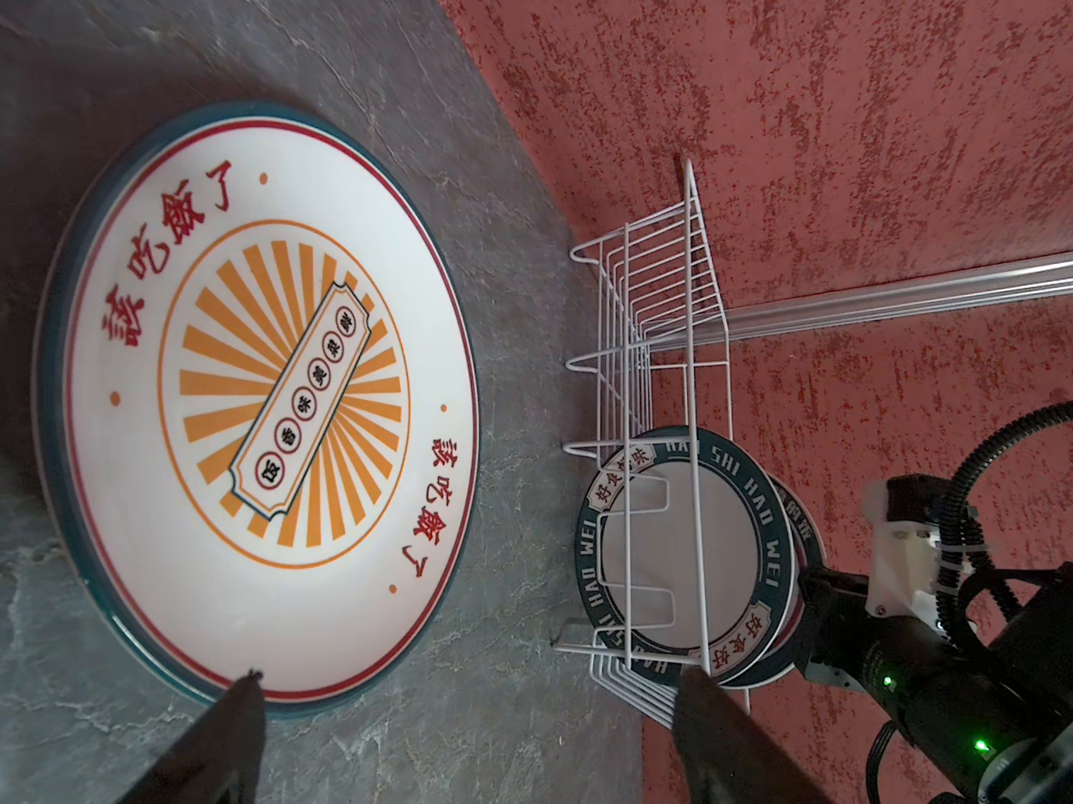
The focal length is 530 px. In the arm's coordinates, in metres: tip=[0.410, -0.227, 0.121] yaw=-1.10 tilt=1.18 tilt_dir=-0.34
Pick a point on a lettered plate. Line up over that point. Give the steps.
Lettered plate: at (256, 402)
Going straight down, the gripper lands at: (170, 653)
Offset right in the image ≈ 0.032 m
Offset up in the image ≈ 0.070 m
Image right, in the arm's axes = (cos(yaw), sin(yaw)) = (cos(-1.10), sin(-1.10)) = (0.454, -0.891)
Image up, in the arm's axes = (-sin(yaw), cos(yaw)) = (0.891, 0.454)
Move = offset right · image right + offset up · image up = 0.032 · (0.454, -0.891) + 0.070 · (0.891, 0.454) = (0.077, 0.003) m
Target = tip + move = (0.410, -0.227) + (0.077, 0.003) = (0.487, -0.224) m
Distance to move = √(0.077² + 0.003²) = 0.077 m
Lined up before moving (within 0.02 m)? 0.077 ≥ 0.02, so no
